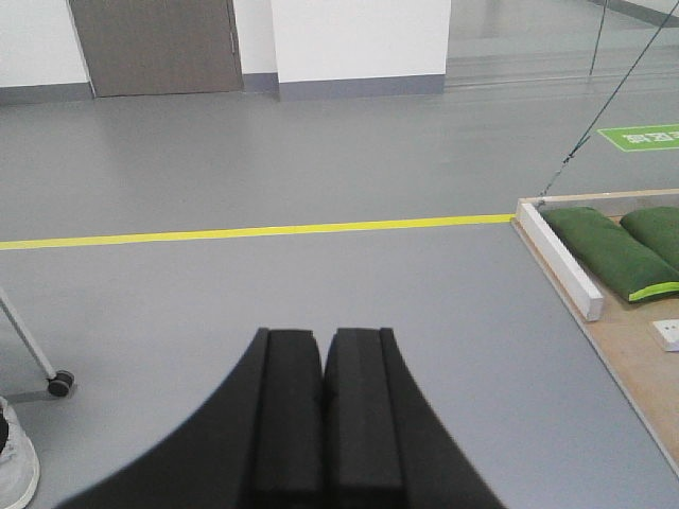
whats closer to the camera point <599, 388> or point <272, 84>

Point <599, 388>.

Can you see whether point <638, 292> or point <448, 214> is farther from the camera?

Point <448, 214>.

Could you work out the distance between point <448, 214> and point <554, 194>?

0.45 metres.

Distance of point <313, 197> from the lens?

2.07 metres.

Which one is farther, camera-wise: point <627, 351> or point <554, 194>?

Point <554, 194>.

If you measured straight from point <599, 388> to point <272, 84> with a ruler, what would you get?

2.62 metres.

